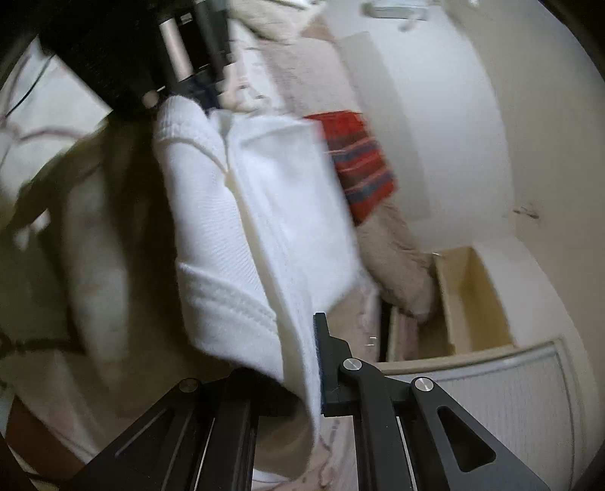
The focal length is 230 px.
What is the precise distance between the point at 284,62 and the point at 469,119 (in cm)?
95.7

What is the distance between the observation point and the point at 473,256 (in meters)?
1.12

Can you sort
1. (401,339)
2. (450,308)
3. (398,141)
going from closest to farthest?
(401,339)
(398,141)
(450,308)

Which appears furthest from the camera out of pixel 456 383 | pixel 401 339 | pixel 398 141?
pixel 398 141

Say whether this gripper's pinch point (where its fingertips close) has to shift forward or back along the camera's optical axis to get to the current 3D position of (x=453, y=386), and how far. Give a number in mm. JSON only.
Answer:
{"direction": "forward", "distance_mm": 432}

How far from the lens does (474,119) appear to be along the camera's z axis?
31.83 inches

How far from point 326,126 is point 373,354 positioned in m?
0.81

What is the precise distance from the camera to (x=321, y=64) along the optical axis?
67.5cm

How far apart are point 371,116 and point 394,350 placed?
112.8 centimetres

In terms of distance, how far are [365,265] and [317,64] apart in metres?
0.88

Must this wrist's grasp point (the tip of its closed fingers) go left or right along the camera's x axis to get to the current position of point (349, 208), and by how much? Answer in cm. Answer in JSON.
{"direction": "right", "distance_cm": 9.1}

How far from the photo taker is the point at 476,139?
86.2 centimetres

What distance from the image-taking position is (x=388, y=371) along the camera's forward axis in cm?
74.3

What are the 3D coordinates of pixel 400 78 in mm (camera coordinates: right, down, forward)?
(492, -927, 855)

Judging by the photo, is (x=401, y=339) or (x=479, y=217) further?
(x=479, y=217)

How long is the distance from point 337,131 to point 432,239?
1.07 metres

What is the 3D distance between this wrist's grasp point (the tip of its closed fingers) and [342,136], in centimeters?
46.5

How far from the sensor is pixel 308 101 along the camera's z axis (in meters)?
0.68

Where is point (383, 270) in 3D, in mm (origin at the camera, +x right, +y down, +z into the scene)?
(354, 49, 1009)

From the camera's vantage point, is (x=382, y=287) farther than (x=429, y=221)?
No

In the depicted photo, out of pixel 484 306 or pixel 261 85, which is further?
pixel 484 306

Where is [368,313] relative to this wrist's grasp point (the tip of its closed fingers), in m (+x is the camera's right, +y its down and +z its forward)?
(0.269, 0.189, 0.807)

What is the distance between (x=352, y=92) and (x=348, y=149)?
0.59m

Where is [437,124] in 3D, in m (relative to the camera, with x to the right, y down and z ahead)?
(0.691, -0.699, 0.918)

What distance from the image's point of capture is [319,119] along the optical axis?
43.3 centimetres

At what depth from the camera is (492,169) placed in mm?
897

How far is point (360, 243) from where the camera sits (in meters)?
0.98
